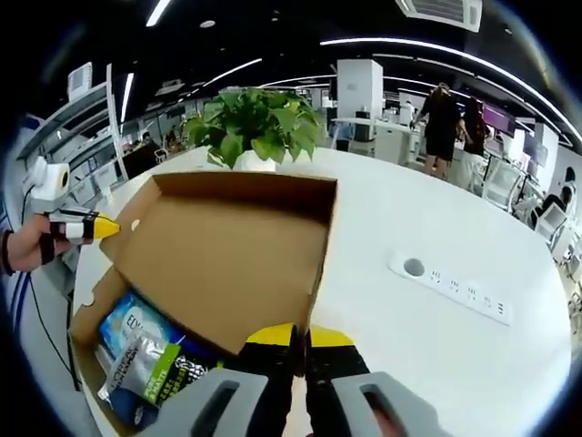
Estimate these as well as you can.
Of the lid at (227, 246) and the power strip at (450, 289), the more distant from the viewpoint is the power strip.
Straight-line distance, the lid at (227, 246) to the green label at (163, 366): 14.8 cm.
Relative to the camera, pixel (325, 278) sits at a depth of 28.7 cm.
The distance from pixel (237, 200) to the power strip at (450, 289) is 35.5 cm.
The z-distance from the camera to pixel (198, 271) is 17.0 cm.
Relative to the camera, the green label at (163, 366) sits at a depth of 12.0 cm.
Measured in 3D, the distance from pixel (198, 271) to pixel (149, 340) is 11.1 cm.
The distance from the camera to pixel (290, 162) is 74.5 cm.
